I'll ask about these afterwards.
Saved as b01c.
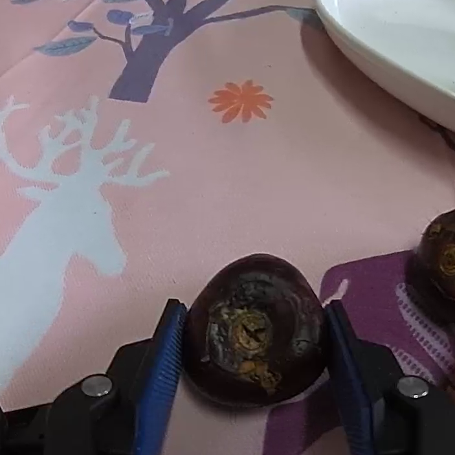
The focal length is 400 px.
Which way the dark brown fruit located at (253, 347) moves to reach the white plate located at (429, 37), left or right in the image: right.
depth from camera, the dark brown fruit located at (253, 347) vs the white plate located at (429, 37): closer
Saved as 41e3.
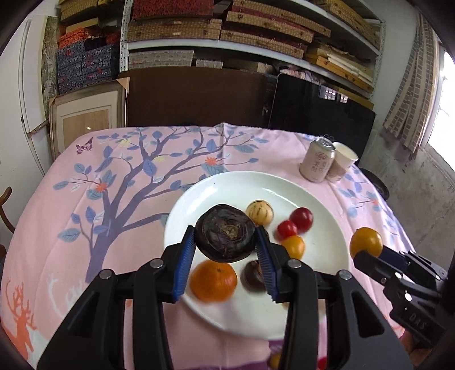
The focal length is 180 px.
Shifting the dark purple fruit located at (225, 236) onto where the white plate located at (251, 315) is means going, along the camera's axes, 2.9 cm to the right, 10.8 cm down and 4.5 cm forward.
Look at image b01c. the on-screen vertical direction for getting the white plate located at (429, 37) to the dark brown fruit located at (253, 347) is down
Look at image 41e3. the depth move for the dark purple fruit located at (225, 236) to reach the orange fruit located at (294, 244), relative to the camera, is farther
